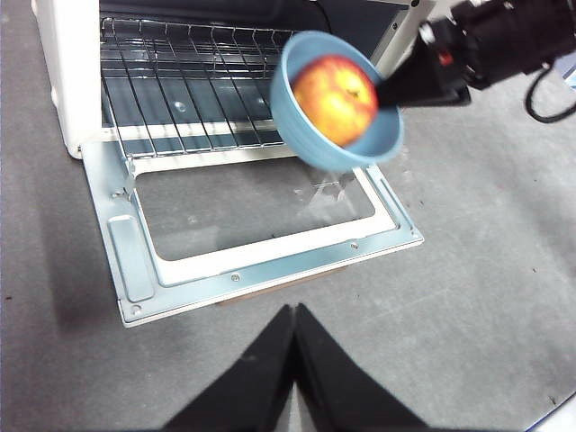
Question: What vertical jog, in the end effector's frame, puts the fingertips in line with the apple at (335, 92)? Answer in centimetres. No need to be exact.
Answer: up: 5 cm

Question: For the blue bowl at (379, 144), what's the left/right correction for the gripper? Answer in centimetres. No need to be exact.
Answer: right: 8 cm

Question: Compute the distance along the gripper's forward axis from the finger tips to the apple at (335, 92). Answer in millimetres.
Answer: 250 mm

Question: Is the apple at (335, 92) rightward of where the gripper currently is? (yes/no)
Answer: yes

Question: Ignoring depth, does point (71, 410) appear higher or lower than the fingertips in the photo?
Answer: lower

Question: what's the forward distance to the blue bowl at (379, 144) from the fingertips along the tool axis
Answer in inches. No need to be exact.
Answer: 11 in

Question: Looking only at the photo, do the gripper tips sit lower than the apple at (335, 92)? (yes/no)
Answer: yes

